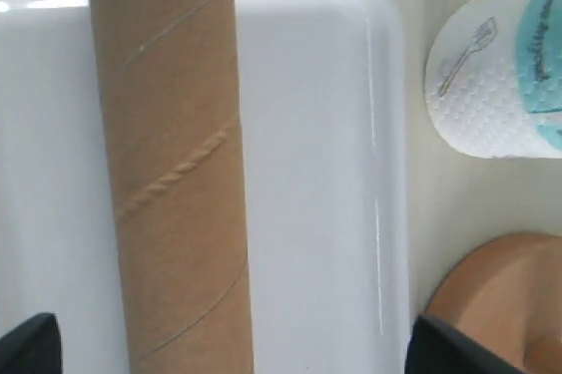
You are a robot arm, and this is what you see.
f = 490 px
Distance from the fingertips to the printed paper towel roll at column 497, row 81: 0.15 metres.
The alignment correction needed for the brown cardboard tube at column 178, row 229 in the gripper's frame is 0.02 metres to the left and 0.01 metres up.
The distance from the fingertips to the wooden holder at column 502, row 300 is 0.19 metres.
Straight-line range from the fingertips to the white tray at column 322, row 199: 0.13 metres.
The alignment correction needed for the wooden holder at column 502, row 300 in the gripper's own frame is 0.13 metres to the right and 0.06 metres down.
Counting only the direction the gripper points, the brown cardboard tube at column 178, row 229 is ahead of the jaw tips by 0.05 metres.
